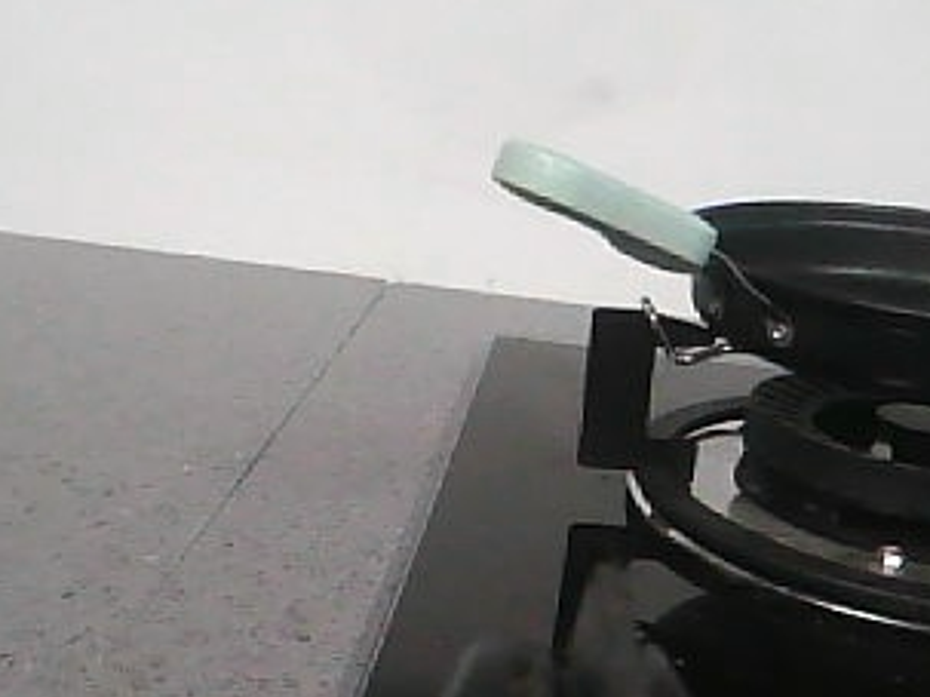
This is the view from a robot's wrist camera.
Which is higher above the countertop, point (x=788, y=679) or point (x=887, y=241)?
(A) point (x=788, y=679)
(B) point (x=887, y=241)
(B)
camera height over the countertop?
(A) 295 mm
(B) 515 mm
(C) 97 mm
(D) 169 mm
(D)
